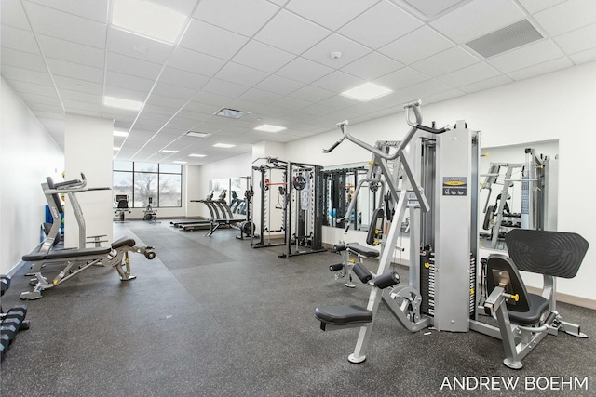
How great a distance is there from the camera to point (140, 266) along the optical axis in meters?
5.04

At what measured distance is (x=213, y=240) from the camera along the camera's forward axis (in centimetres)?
794

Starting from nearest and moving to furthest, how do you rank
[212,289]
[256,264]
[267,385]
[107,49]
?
[267,385] < [107,49] < [212,289] < [256,264]

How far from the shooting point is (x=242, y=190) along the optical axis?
1102 centimetres

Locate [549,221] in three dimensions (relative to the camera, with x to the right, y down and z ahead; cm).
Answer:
(285, 26, 325)

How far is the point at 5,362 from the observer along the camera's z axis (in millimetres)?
2105

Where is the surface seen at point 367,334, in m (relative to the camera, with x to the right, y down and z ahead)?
(0.53, 1.03, 2.17)

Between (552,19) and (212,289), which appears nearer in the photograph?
(552,19)

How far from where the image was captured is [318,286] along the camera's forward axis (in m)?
3.97

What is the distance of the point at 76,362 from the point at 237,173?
370 inches

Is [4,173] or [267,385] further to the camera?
[4,173]

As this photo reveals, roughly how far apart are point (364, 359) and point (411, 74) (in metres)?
3.31

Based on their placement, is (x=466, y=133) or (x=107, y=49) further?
(x=107, y=49)

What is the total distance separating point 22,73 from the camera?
3.72 meters

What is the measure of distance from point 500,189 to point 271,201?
5.42 meters

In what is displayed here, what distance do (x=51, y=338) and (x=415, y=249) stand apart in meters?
3.34

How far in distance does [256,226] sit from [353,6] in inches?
267

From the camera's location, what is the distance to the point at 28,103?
4969 millimetres

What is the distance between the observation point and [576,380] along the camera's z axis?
1.98 m

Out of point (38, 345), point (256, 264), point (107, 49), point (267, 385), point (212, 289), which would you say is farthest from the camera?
point (256, 264)

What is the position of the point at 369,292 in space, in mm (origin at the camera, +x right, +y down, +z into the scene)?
(935, 1235, 3764)

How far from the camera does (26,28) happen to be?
2.69 metres

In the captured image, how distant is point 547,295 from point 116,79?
17.7 ft
